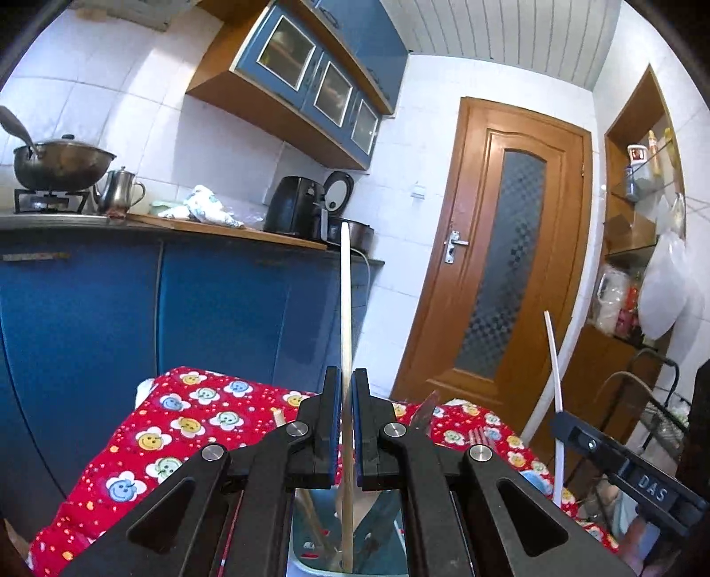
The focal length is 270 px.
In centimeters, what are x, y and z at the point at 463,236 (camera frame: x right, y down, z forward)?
(61.0, -36.2, 134.3)

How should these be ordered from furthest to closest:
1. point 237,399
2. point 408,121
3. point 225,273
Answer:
1. point 408,121
2. point 225,273
3. point 237,399

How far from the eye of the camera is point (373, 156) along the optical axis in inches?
60.07

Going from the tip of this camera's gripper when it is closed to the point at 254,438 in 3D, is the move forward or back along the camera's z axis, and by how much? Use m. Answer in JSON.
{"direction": "forward", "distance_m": 0.147}

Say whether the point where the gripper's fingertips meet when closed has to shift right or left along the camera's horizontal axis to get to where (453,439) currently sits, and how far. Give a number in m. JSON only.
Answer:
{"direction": "right", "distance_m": 0.157}

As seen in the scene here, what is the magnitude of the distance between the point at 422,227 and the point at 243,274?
1081 millimetres

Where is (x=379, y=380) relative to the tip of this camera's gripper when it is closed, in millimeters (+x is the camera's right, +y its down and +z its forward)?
(185, 433, 1503)

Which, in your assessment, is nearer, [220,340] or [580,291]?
[220,340]

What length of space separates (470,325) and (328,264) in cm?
83.7

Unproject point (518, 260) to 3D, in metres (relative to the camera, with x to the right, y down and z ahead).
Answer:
(0.891, -0.232, 1.237)

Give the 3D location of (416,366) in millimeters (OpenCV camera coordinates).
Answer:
(385, 357, 1506)

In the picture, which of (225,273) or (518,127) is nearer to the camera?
(225,273)

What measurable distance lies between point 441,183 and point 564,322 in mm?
1033

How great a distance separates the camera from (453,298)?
1394 mm

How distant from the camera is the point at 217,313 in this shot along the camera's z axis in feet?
2.144

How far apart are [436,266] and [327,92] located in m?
1.048

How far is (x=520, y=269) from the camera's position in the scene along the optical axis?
48.72 inches

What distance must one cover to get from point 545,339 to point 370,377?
106.5 cm

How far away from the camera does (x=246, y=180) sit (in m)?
1.148

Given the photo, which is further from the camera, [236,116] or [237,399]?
[236,116]

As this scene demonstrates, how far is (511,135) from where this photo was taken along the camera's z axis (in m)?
1.147

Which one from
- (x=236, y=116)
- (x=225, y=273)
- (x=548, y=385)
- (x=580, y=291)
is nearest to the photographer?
(x=225, y=273)

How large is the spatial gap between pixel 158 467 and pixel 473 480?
27.0 cm

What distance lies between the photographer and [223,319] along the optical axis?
68.1 centimetres

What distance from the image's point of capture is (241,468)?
0.204ft

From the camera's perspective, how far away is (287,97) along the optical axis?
804 mm

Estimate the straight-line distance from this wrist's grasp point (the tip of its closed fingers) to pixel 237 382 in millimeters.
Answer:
308
